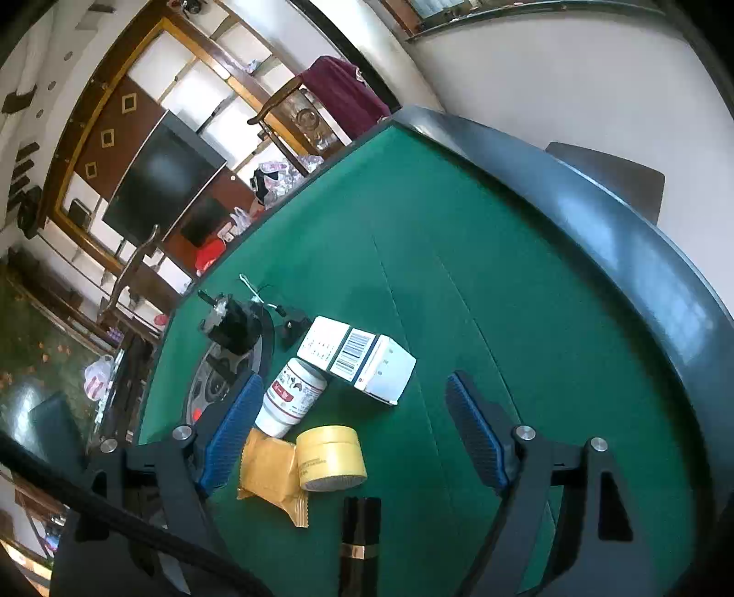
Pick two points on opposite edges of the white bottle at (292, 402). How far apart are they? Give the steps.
Real size ≈ 3.4 cm
Opposite edges: (269, 385), (306, 413)
Size in pixels = sqrt((306 - 269)^2 + (413 - 385)^2) = 46 px
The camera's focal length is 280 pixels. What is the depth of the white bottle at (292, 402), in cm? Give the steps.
Depth = focal length * real size / size in pixels = 280 * 3.4 / 46 = 20.7 cm
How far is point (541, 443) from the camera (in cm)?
6.2
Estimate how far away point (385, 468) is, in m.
0.148
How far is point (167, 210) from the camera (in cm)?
185.0
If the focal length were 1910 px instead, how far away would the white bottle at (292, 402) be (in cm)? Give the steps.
Depth = focal length * real size / size in pixels = 1910 * 3.4 / 46 = 141.2 cm
